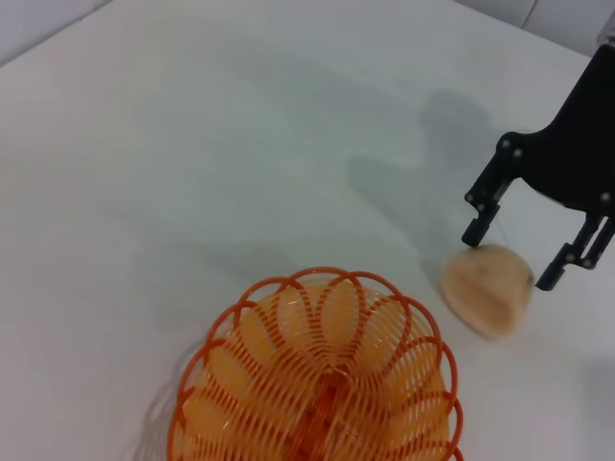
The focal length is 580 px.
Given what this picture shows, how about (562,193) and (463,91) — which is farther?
(463,91)

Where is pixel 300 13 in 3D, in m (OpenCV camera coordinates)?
(-0.001, -0.243, 0.652)

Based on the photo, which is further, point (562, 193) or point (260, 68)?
point (260, 68)

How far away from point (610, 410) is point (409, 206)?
0.656 feet

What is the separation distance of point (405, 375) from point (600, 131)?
16.7 cm

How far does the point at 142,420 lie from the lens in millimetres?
305

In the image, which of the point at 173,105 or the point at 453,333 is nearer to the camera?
the point at 453,333

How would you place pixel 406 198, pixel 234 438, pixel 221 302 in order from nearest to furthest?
pixel 234 438, pixel 221 302, pixel 406 198

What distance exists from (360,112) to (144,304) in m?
0.292

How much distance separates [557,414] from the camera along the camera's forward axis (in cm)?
37.2

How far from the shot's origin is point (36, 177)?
0.397 meters

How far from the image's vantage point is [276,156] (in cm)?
47.5

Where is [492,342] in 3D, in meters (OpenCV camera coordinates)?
(0.130, 0.074, 0.399)

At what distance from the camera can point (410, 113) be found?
1.866 feet

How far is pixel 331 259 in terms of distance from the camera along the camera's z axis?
41.3cm

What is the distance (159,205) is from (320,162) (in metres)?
0.143

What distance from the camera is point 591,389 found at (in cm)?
39.3

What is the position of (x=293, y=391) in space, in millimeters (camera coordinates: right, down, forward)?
(-4, 86, 317)

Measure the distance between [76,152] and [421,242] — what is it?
0.861ft

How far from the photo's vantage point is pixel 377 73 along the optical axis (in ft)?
1.986

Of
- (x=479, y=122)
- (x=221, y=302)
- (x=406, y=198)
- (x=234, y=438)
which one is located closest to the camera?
(x=234, y=438)

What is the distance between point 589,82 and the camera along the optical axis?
296mm

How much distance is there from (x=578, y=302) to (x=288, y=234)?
22.8cm
